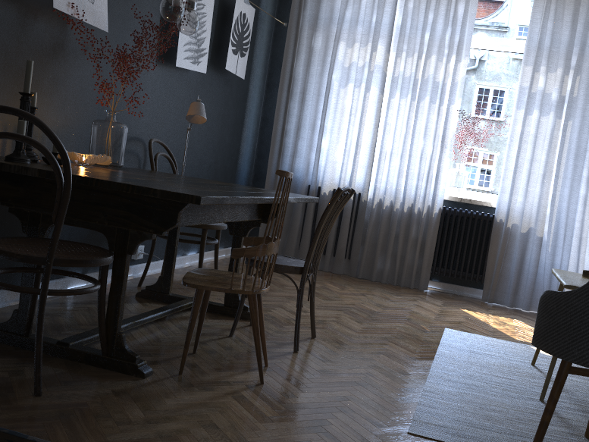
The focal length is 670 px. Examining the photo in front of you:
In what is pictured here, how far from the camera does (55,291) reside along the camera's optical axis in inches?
89.7

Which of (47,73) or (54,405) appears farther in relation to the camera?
(47,73)

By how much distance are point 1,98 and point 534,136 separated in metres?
4.04

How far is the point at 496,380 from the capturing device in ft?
10.5

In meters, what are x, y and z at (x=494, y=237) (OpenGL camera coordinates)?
(1.67, -0.14, -5.56)

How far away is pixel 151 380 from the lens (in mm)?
2532

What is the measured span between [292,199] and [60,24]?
1.44m

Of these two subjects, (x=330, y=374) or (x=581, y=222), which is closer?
(x=330, y=374)

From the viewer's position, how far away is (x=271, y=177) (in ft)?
20.0

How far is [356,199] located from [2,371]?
391 centimetres

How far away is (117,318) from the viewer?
258 centimetres

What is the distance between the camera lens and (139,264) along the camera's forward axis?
4.52m

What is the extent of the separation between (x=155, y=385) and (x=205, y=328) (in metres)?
0.92

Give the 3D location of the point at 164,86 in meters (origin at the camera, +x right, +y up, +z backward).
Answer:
(-0.85, 0.88, -4.48)

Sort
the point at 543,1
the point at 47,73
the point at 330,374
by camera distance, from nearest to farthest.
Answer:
the point at 330,374 < the point at 47,73 < the point at 543,1

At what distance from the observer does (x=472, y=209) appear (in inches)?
227

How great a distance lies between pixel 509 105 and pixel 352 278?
6.71 ft

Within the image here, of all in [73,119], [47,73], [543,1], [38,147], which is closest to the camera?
[38,147]

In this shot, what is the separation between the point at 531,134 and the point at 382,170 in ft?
4.10

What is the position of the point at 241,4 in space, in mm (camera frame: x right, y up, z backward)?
(-403, 1653, -5172)

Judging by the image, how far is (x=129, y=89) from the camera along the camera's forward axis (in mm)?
4075

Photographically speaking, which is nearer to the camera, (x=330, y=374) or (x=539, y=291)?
(x=330, y=374)

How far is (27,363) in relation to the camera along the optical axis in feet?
8.27
